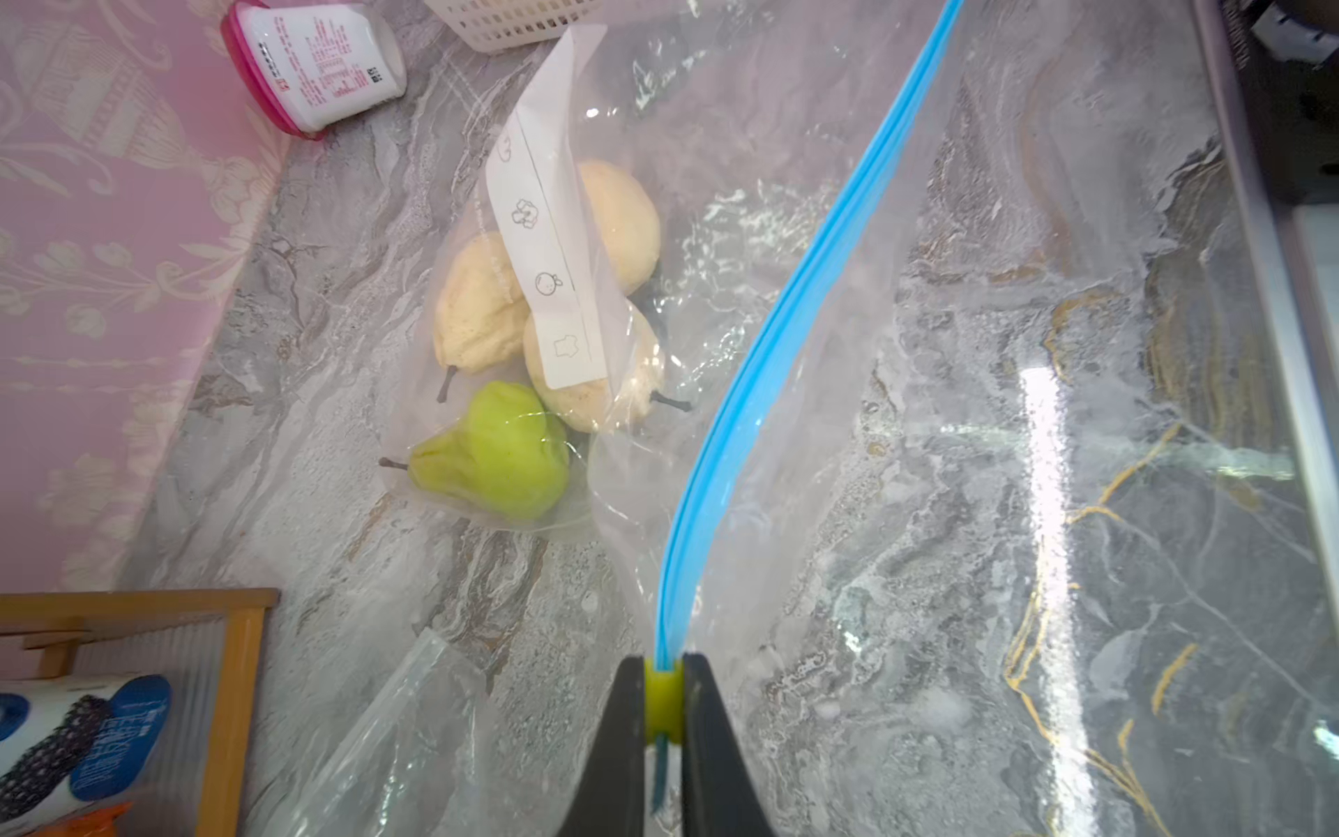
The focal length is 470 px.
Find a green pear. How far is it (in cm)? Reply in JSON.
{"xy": [500, 450], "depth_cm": 23.0}
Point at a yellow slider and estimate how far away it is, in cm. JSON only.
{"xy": [662, 698], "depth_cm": 8.6}
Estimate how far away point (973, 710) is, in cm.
20.3
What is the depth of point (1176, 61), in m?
0.26
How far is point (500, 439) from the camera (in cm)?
23.1
